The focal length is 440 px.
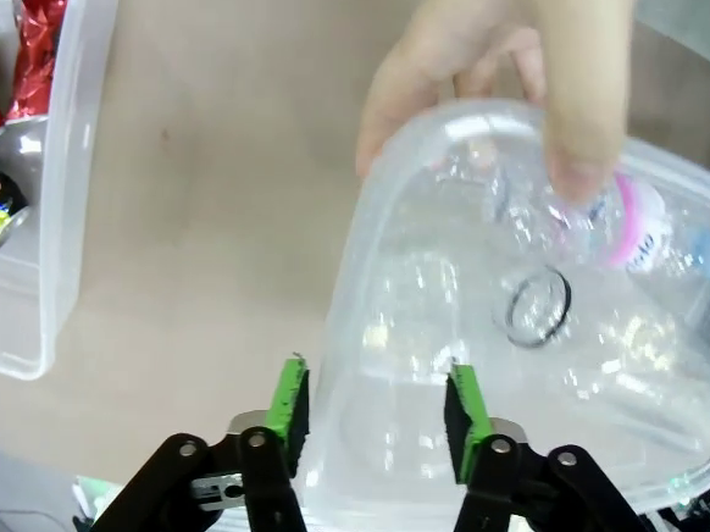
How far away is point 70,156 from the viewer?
0.311 m

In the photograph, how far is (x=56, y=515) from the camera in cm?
172.4

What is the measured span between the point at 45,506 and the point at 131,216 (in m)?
2.412

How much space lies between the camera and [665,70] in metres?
0.310

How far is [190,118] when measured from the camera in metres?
0.310

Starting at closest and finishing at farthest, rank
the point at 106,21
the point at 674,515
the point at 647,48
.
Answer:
the point at 106,21
the point at 647,48
the point at 674,515

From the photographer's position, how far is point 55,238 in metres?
0.247

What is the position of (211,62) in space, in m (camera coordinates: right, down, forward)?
(-0.106, -0.152, 0.295)

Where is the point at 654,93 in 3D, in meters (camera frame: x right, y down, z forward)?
(0.275, -0.161, 0.320)

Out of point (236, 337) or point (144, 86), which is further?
point (236, 337)

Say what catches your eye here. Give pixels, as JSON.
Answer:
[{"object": "pink-labelled bottle", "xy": [639, 231]}]

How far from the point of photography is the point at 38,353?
0.296 m

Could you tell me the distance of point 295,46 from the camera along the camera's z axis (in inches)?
11.64

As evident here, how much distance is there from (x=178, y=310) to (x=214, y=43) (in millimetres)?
228

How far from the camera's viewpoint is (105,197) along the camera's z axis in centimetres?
32.8

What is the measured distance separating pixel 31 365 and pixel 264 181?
0.243 meters

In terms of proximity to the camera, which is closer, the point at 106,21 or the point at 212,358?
the point at 106,21

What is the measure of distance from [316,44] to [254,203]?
0.132 m
